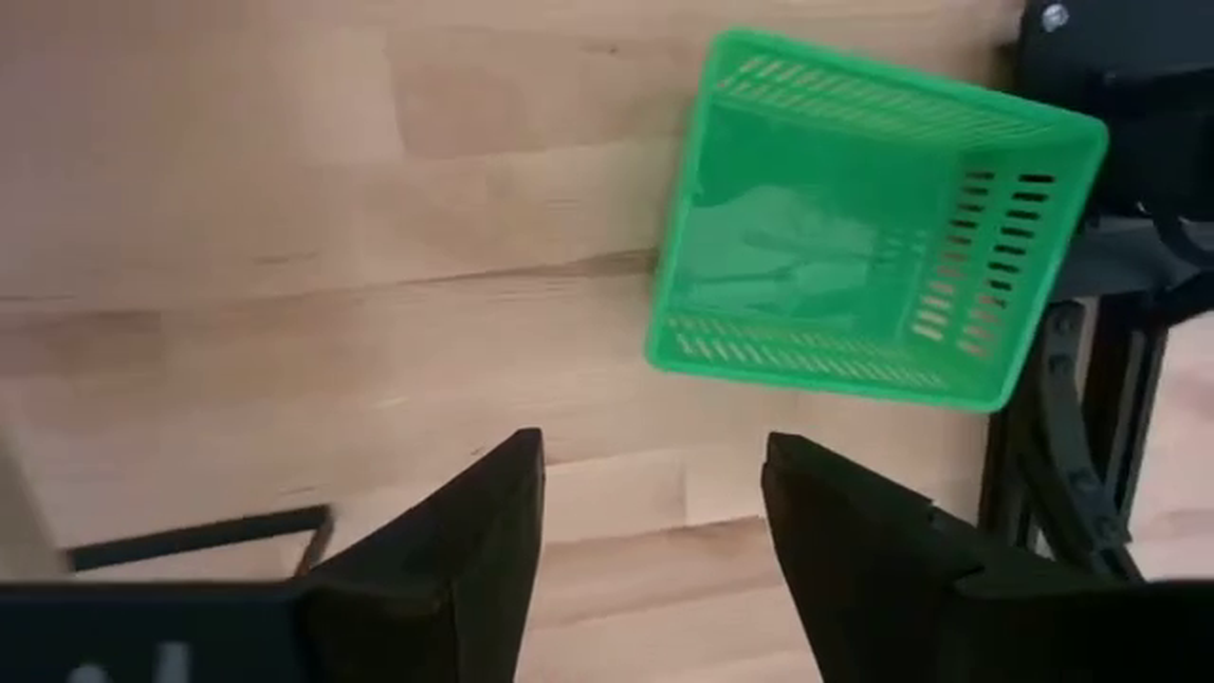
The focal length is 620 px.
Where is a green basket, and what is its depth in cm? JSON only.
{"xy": [882, 183], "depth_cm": 27.3}
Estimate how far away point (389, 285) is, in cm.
25.5
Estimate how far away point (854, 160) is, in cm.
26.8
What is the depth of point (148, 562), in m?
0.28
